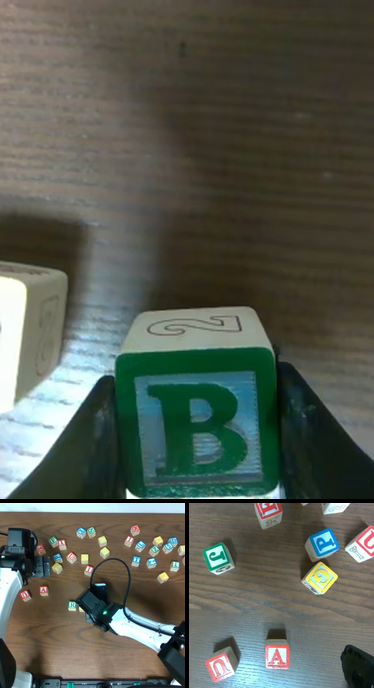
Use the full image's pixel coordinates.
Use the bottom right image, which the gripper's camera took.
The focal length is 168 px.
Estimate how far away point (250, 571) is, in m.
0.242
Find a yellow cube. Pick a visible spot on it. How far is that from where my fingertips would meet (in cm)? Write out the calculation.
Where the fingertips would meet: pixel (257, 654), depth ≈ 9.5 cm
Yellow cube: pixel (319, 577), depth ≈ 20.7 cm
Ahead = object depth − fingertip depth = 20.7 − 9.5 = 11.2 cm
Right of the fingertips ≈ 7.6 cm
Down from the fingertips ≈ -5.6 cm
Straight-line distance = √(ahead² + right² + down²) = √(11.2² + 7.6² + (-5.6)²) = 14.6 cm
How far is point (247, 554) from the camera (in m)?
0.243
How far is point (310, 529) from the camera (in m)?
0.239
